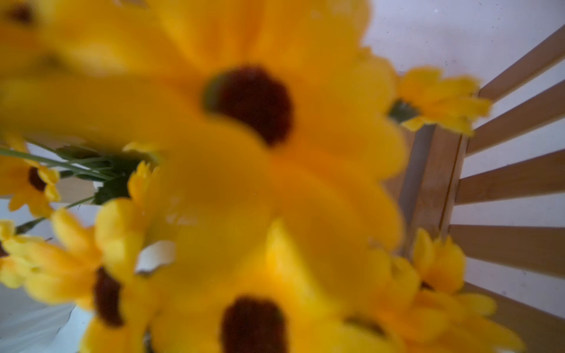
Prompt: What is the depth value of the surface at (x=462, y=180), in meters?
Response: 0.162 meters

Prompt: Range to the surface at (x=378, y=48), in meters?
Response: 0.224 meters

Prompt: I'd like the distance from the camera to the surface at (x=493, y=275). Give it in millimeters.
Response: 115 millimeters

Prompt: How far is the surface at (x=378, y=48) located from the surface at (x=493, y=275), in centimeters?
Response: 21.9 centimeters

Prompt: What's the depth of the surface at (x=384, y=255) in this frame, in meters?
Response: 0.039 meters

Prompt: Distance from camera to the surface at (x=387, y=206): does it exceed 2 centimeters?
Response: Yep

